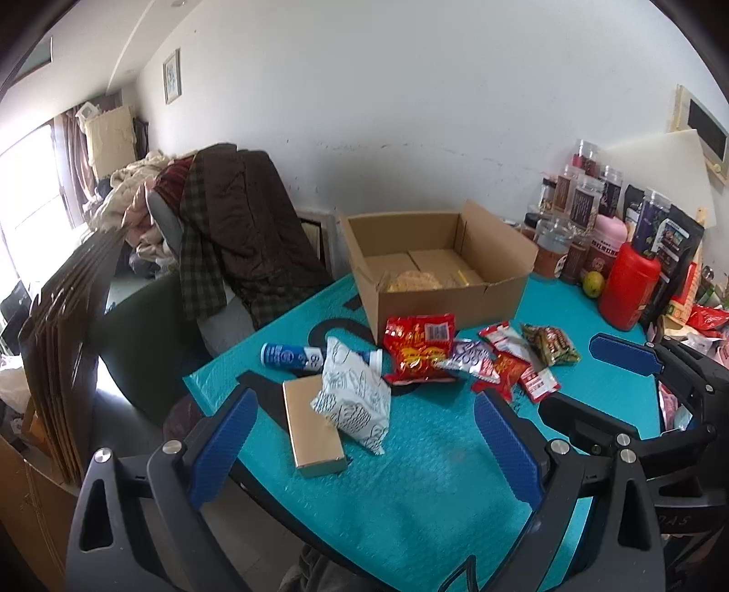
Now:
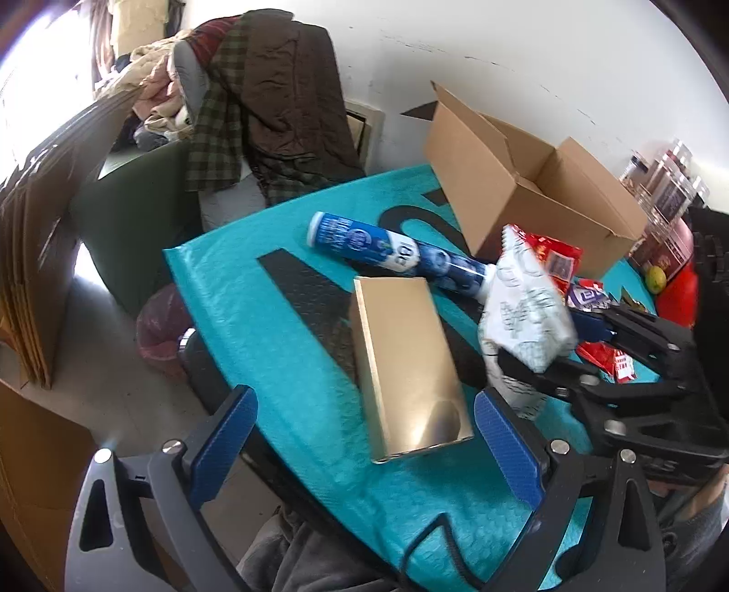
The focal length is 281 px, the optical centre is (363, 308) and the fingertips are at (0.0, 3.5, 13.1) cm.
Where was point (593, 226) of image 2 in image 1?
[463, 289]
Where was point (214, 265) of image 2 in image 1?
[212, 385]
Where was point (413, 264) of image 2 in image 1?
[320, 365]
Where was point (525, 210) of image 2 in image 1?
[399, 304]
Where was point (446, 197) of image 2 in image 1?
[361, 301]
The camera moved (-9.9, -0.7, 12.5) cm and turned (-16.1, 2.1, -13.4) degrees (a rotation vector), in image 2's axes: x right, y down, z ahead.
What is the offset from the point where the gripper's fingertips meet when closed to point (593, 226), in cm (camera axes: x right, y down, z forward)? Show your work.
Same point in image 1: (463, 289)
Lens distortion: too large to triangulate
Depth by eye: about 19.3 cm
Right of the camera: about 22.2 cm
Down from the camera: about -7.9 cm
Offset = (right, down, depth) - fingertips = (22.2, -7.9, 19.3) - (0.0, 3.5, 13.1) = (22.2, -11.4, 6.2) cm
Would closing now pinch that exact spot? no
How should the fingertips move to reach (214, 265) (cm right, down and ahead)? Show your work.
Same point in image 1: (212, 385)
Lens distortion: too large to triangulate
Depth by eye: about 17.5 cm
Right of the camera: about -10.4 cm
Down from the camera: about -3.0 cm
Offset = (right, down, depth) - fingertips = (-10.4, -3.0, 17.5) - (0.0, 3.5, 13.1) = (-10.4, -6.5, 4.4) cm
Would closing now pinch that exact spot? no
